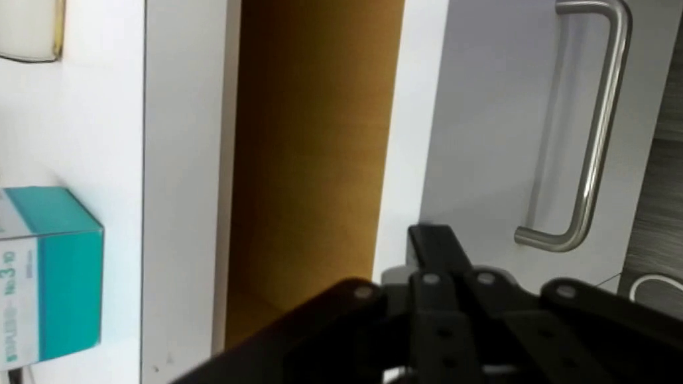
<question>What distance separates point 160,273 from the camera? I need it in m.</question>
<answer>0.231 m.</answer>
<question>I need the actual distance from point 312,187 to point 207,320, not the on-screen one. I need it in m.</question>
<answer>0.142 m.</answer>
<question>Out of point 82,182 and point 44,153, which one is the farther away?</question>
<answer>Point 44,153.</answer>
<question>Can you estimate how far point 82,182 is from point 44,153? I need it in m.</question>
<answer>0.086 m.</answer>
